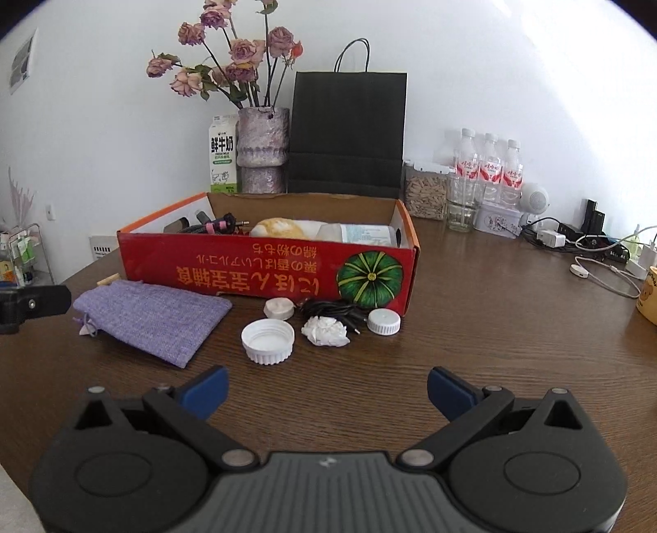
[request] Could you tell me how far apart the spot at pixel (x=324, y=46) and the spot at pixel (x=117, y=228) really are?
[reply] 97.1 cm
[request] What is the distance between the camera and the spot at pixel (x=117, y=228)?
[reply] 96.2 cm
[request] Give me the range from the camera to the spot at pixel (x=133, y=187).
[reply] 86.6 cm
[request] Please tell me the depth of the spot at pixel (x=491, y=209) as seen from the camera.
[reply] 57.1 cm
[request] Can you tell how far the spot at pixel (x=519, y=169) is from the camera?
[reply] 58.9 cm
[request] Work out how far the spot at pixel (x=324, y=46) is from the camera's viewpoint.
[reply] 57.5 cm
